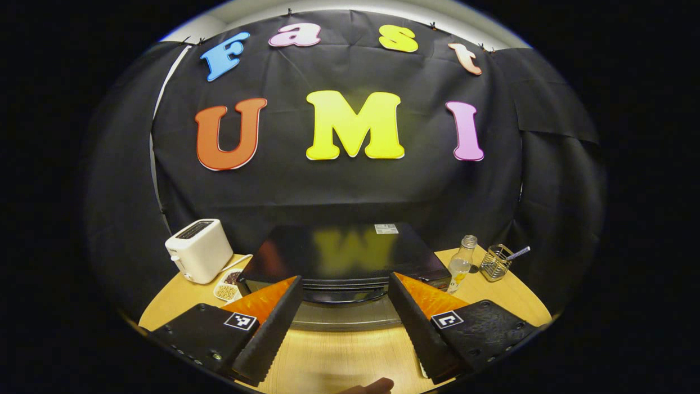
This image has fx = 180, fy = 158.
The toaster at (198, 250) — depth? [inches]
Looks like 13.2in.
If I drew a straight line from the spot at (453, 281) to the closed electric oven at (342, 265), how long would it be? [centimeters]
roughly 28.8cm
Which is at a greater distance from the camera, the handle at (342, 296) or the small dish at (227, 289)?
That's the small dish.
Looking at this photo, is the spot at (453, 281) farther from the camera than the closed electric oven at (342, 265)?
Yes.
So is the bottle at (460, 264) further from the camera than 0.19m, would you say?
Yes.
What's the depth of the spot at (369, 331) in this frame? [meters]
Around 0.270m.
